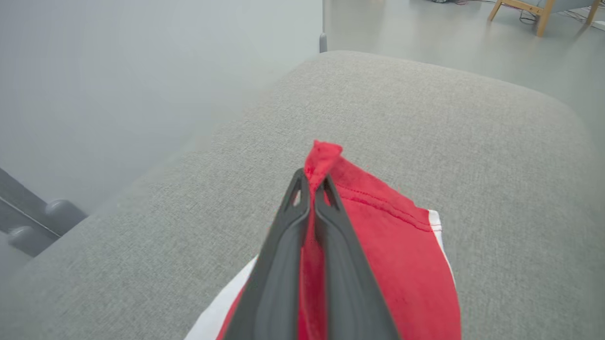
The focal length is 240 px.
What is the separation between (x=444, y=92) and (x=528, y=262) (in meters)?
0.264

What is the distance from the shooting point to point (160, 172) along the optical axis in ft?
0.919

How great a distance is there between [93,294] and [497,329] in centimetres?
29.3

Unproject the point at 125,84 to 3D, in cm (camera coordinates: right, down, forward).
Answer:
(-34.4, -16.7, 44.7)

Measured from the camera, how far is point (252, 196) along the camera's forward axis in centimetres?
23.2

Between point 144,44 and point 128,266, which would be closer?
point 128,266

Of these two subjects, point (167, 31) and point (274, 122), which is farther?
point (167, 31)

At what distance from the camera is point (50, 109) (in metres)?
0.368

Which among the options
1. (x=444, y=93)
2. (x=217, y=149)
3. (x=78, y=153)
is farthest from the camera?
(x=78, y=153)

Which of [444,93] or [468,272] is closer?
[468,272]

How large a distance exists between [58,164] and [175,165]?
308 millimetres

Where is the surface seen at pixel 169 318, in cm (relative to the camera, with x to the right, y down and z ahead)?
(-9.2, 10.3, 16.3)

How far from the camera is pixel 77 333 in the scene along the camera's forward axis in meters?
0.160

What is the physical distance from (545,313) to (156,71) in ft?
2.152

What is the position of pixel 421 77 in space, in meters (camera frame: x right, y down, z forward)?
(0.201, -0.157, 0.391)

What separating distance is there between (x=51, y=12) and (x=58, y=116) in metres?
0.161

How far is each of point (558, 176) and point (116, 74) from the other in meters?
0.675

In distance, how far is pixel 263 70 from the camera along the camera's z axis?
74.1 centimetres

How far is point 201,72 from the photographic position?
57.0 cm

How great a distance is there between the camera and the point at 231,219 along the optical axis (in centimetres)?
21.6

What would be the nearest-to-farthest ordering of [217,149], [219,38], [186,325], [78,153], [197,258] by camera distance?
[186,325] → [197,258] → [217,149] → [78,153] → [219,38]

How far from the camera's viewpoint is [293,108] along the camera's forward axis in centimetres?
34.3

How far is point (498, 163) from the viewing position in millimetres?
252
